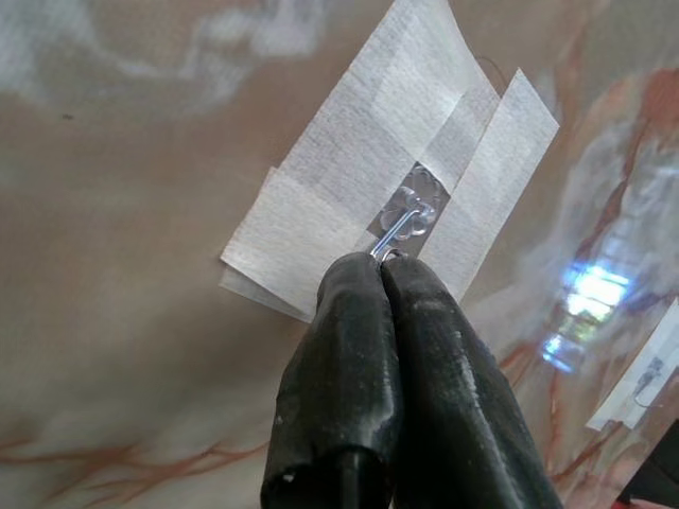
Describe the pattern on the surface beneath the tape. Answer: It has a brown and whitish marbled pattern with reddish-orange branching veins.
In terms of distance to the camera, which is greater: the spot at pixel (x=82, y=82) or the spot at pixel (x=574, y=392)? Answer: The spot at pixel (x=574, y=392)
Find the depth of the small metal hook at (x=395, y=229). Answer: Roughly 13.5 centimetres
The small metal hook at (x=395, y=229) from the spot at pixel (x=265, y=118), distance? Answer: Roughly 5.5 centimetres
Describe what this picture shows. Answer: A black two-fingered gripper reaches down to a small metal hook on a clear base, surrounded by strips of whitish tape on a glossy marbled surface.
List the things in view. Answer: Black gripper fingers, metal hook with clear base, whitish tape strips, marbled surface
How far into the scene is the spot at pixel (x=124, y=311), counting from the camera? Answer: Roughly 10.1 centimetres
